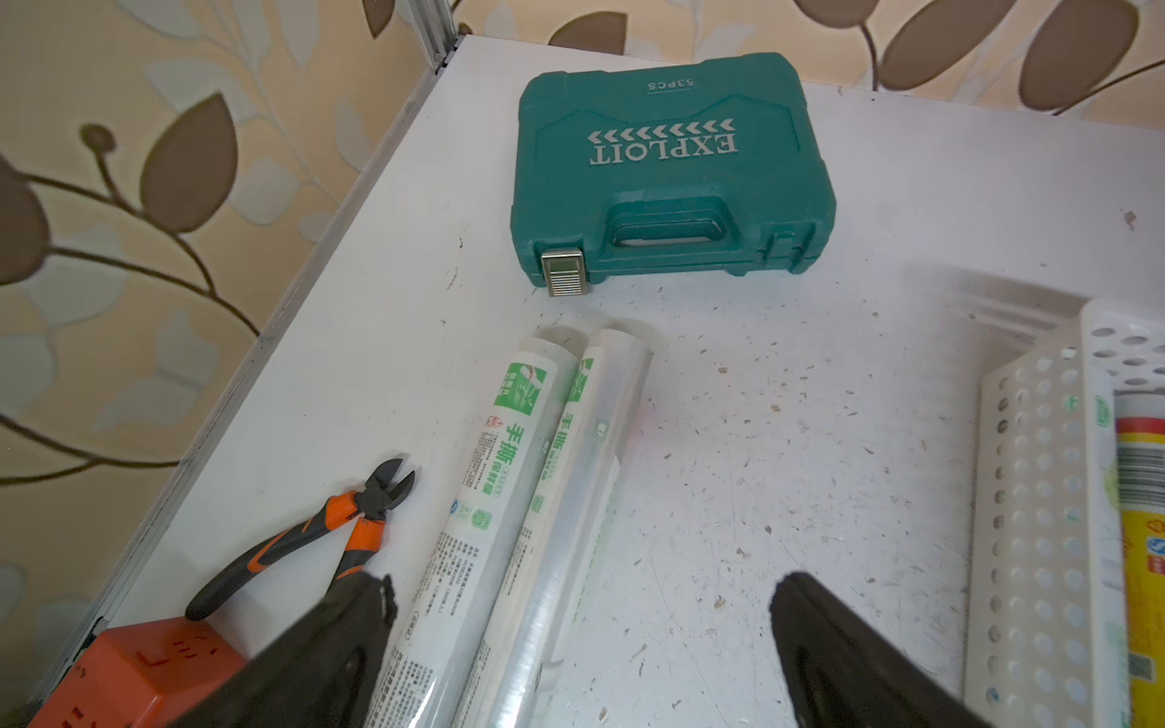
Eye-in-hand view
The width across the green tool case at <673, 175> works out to 23.6cm.
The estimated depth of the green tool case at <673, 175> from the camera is 31.6cm.
